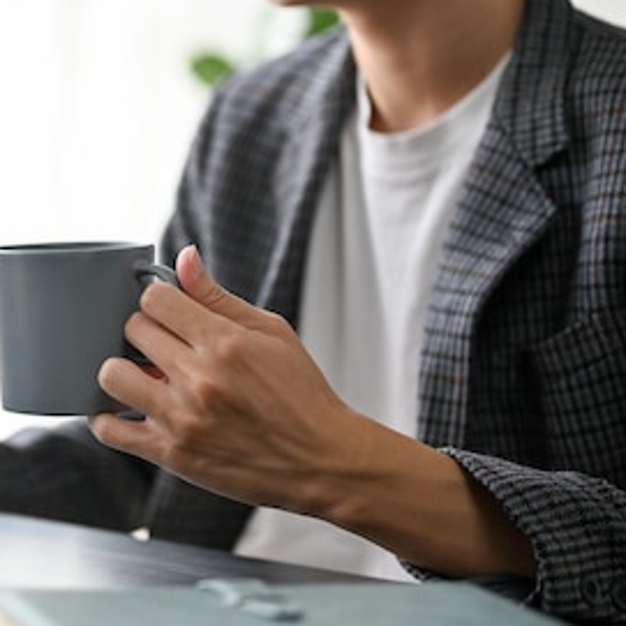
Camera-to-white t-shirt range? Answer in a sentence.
The distance from the camera to the white t-shirt is 1.90 m.
